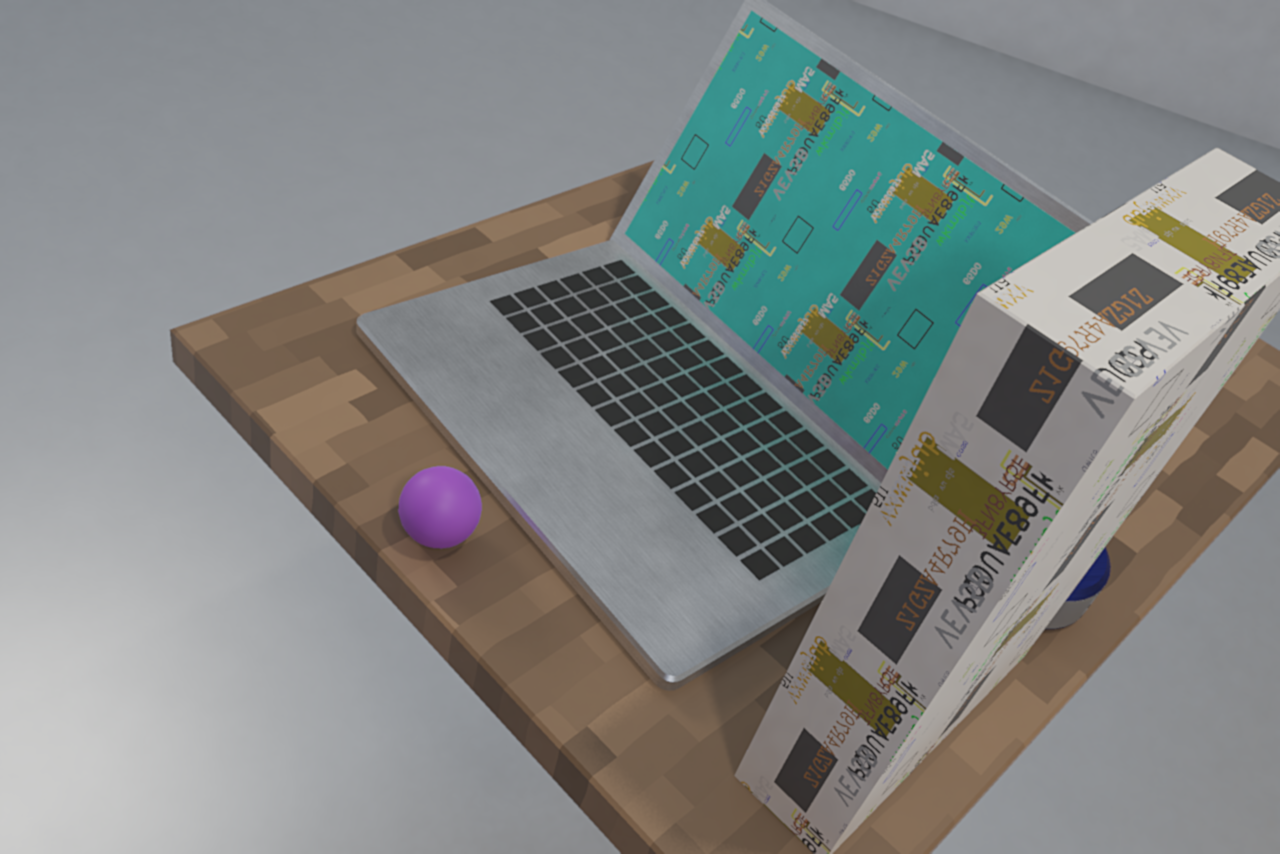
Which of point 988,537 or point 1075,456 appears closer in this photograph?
point 1075,456

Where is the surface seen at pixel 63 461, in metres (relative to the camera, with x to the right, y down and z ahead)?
(-0.755, 0.045, 1.522)

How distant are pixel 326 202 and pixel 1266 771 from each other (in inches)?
67.17

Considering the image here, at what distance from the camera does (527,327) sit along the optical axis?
2.435ft

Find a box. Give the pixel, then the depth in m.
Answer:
[1016,483], 0.374 m

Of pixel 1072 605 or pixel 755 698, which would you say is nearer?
pixel 755 698

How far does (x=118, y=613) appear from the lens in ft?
4.52

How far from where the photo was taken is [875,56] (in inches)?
116.77

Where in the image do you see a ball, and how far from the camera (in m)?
[440, 507], 0.588 m

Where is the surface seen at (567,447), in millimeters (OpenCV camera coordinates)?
(-42, 12, 673)

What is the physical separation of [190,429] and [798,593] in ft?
3.97

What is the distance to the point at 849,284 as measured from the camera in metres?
0.72

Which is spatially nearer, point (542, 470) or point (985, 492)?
point (985, 492)

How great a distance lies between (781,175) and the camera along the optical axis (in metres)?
0.75

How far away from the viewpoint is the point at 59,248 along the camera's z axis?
181.8 centimetres

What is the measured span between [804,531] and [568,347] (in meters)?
0.19

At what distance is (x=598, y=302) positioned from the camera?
0.78m

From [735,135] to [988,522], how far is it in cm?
44.4

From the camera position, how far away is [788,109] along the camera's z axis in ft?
2.43
